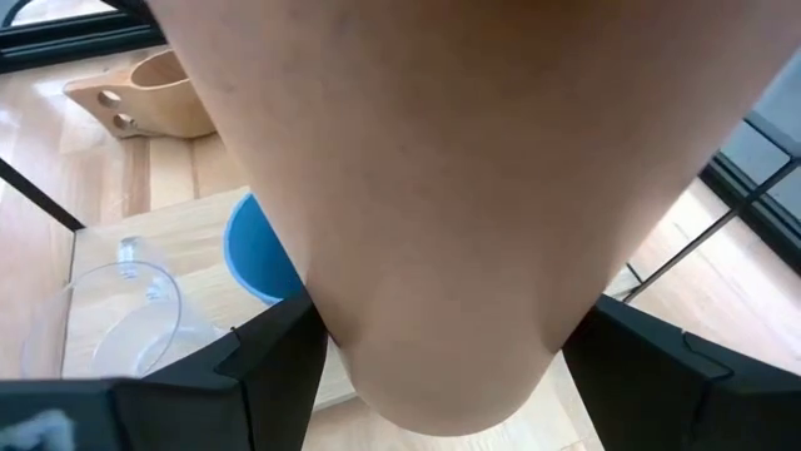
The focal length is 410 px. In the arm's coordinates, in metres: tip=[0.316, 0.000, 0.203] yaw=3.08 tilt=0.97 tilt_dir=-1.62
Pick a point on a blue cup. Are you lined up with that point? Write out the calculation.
Blue cup: at (257, 258)
Where the gripper would land if lowered vertically: (425, 428)
Error right in the picture: about -0.091 m
Error up in the picture: about 0.064 m
Picture right, in the arm's axes = (cos(yaw), sin(yaw)) = (cos(3.08), sin(3.08)) = (-0.998, 0.062)
Picture up, in the arm's axes = (-sin(yaw), cos(yaw)) = (-0.062, -0.998)
Move = error right * picture right + error up * picture up = -0.091 * (-0.998, 0.062) + 0.064 * (-0.062, -0.998) = (0.087, -0.070) m
Target = tip + move = (0.316, 0.000) + (0.087, -0.070) = (0.403, -0.070) m
Length of the move = sqrt(0.087^2 + (-0.070)^2) = 0.112 m
Lined up (within 0.02 m)? 0.112 >= 0.02, so no
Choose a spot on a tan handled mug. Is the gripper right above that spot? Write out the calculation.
Tan handled mug: at (140, 99)
Where the gripper would land if lowered vertically: (425, 428)
Error right in the picture: about -0.274 m
Error up in the picture: about 0.285 m
Picture right, in the arm's axes = (cos(yaw), sin(yaw)) = (cos(3.08), sin(3.08)) = (-0.998, 0.062)
Picture up, in the arm's axes = (-sin(yaw), cos(yaw)) = (-0.062, -0.998)
Move = error right * picture right + error up * picture up = -0.274 * (-0.998, 0.062) + 0.285 * (-0.062, -0.998) = (0.256, -0.301) m
Target = tip + move = (0.316, 0.000) + (0.256, -0.301) = (0.572, -0.301) m
Length of the move = sqrt(0.256^2 + (-0.301)^2) = 0.395 m
Lined up (within 0.02 m)? 0.395 >= 0.02, so no
